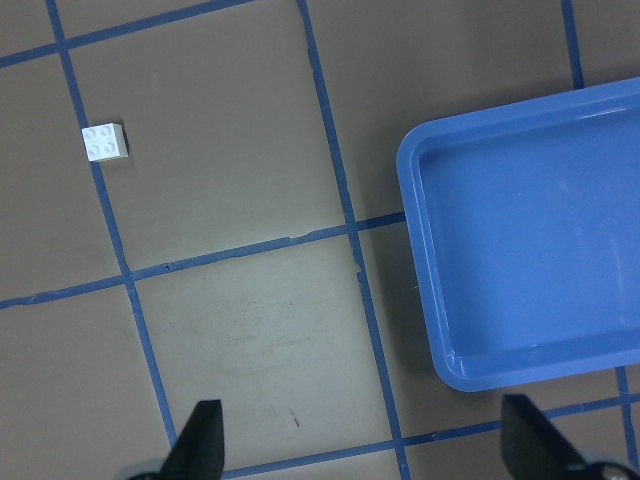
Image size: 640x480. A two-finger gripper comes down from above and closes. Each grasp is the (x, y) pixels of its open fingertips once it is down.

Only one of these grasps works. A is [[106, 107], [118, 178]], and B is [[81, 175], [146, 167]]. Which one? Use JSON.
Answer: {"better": "A", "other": "slips"}

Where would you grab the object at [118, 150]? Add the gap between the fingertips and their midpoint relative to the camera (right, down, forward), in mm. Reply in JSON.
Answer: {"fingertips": [[77, 149], [141, 141]], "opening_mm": 68, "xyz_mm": [-214, -97, 466]}

